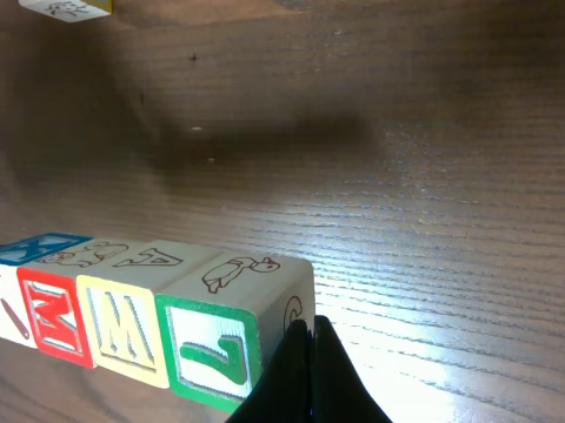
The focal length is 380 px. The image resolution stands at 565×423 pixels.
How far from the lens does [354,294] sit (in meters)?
0.186

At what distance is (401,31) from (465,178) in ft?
0.225

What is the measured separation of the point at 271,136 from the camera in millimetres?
188

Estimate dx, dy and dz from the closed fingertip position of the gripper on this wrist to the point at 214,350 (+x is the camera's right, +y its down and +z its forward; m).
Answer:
(-0.020, -0.002, -0.005)

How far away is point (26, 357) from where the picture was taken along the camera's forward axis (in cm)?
28.4

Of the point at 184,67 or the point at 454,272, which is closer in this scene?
the point at 454,272

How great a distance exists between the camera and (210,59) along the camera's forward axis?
0.193 metres

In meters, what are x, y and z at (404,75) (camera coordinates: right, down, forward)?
(0.053, -0.059, 0.162)

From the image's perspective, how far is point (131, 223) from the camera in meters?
0.227

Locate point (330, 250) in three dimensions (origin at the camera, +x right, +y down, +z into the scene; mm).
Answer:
(24, 19, 187)

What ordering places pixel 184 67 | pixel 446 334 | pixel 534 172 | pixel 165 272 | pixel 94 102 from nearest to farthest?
pixel 165 272, pixel 534 172, pixel 446 334, pixel 184 67, pixel 94 102

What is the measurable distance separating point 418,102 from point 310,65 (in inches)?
2.06

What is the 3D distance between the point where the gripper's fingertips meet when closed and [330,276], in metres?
0.096

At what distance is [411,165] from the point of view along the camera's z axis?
0.548 feet

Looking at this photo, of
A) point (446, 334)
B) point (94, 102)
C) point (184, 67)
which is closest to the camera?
point (446, 334)

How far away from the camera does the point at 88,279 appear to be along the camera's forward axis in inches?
4.25

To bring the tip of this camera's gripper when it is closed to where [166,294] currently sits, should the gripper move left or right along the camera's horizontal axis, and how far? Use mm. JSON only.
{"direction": "left", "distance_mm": 32}

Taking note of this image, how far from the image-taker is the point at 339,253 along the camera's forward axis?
0.607 ft

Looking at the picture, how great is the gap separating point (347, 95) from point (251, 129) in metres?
0.050

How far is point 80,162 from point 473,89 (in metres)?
0.217

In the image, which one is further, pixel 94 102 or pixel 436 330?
pixel 94 102

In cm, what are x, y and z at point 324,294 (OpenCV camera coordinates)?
(2.1, 4.2, 19.1)

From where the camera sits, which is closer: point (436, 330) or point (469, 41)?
point (469, 41)

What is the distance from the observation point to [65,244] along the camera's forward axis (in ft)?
0.454

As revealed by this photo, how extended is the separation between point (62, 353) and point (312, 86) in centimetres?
14.3

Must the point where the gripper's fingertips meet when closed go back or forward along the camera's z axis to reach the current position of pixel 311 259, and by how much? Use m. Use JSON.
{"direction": "forward", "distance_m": 0.095}

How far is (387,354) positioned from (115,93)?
20.1 centimetres
